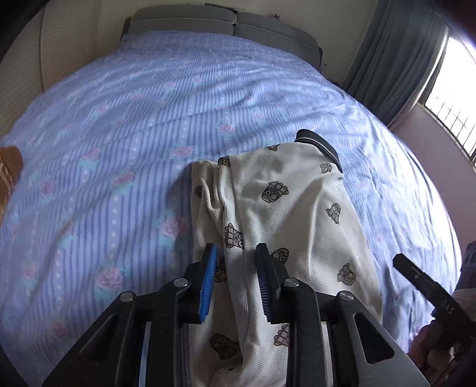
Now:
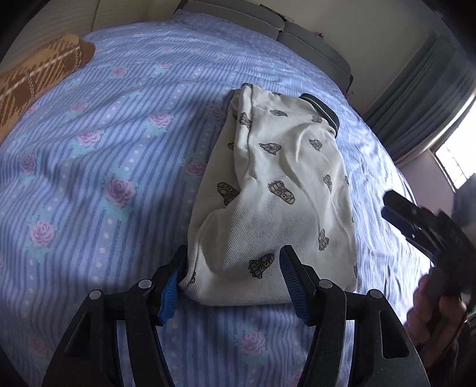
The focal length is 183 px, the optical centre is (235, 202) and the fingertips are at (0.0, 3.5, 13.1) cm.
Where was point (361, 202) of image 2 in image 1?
[380, 238]
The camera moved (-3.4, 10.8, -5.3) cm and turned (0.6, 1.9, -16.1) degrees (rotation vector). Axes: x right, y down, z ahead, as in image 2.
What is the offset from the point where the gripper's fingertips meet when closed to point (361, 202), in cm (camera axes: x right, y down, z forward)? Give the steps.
Same point in image 1: (380, 238)
Lens distortion: too large to triangulate
Depth: about 24.9 cm
Right of the camera: about 20.6 cm
Down from the camera: about 0.1 cm
From the fingertips = (right, down, depth) - fingertips = (20.6, 0.1, 24.9) - (0.0, 3.5, 13.1) = (20.6, -3.4, 11.8) cm
Between the fingers? no
